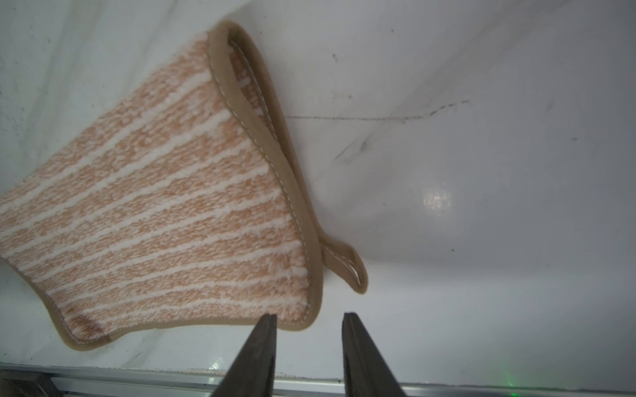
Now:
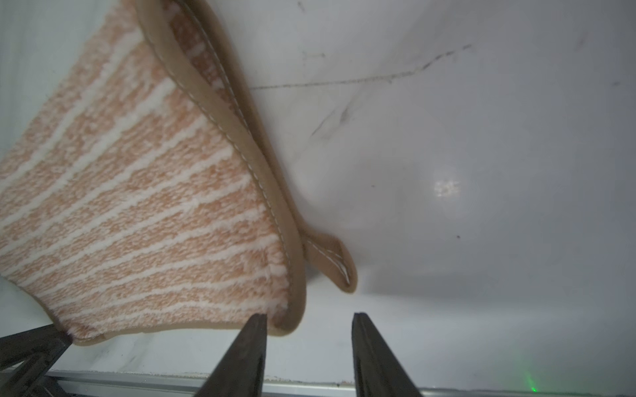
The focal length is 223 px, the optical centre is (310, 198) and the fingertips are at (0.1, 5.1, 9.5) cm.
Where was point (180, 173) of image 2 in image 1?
[218, 183]
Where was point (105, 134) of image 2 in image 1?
[158, 147]
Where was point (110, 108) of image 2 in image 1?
[168, 127]
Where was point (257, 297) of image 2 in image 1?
[278, 296]
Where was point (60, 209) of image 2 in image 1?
[94, 209]
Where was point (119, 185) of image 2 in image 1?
[157, 191]
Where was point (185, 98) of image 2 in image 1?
[237, 125]
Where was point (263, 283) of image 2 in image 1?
[284, 283]
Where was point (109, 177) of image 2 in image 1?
[149, 183]
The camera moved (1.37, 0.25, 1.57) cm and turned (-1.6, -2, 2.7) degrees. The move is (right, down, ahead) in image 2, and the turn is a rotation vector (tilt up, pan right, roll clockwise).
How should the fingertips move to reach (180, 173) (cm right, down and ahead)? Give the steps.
Same point in image 1: (218, 183)
Lens distortion: small
Without the rotation = (218, 183) rotated by (1.6, 2, -2.7) degrees = (226, 181)
Parallax in x = 226 - 180 = 46 px
Pixels from centre = 226 - 310 = -84 px
Depth = (focal length * move right - pixels from centre * move ahead) / parallax = (223 * 1.37 - (-84) * 1.57) / 46 = (305.51 - (-131.88)) / 46 = 437.39 / 46 = 9.5 cm
Right of the camera = (x - centre x) * depth / focal length = (180 - 310) * 9.5 / 223 = -5.5 cm
Down from the camera = (y - centre y) * depth / focal length = (173 - 198) * 9.5 / 223 = -1.1 cm
Offset = (right, down, depth) - fingertips = (-5.5, -1.1, 9.5) - (0.1, 5.1, 9.5) = (-5.6, -6.2, 0.0) cm
Between the fingers? no
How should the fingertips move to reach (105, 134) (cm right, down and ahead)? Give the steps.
Same point in image 1: (158, 147)
Lens distortion: small
Without the rotation = (158, 147) rotated by (1.6, 2, -2.7) degrees = (166, 149)
Parallax in x = 166 - 105 = 61 px
Pixels from centre = 166 - 310 = -144 px
Depth = (focal length * move right - pixels from centre * move ahead) / parallax = (223 * 1.37 - (-144) * 1.57) / 61 = (305.51 - (-226.08)) / 61 = 531.59 / 61 = 8.7 cm
Right of the camera = (x - centre x) * depth / focal length = (105 - 310) * 8.7 / 223 = -8.0 cm
Down from the camera = (y - centre y) * depth / focal length = (134 - 198) * 8.7 / 223 = -2.5 cm
Offset = (right, down, depth) - fingertips = (-8.0, -2.5, 8.7) - (0.1, 5.1, 9.5) = (-8.1, -7.6, -0.8) cm
Between the fingers? no
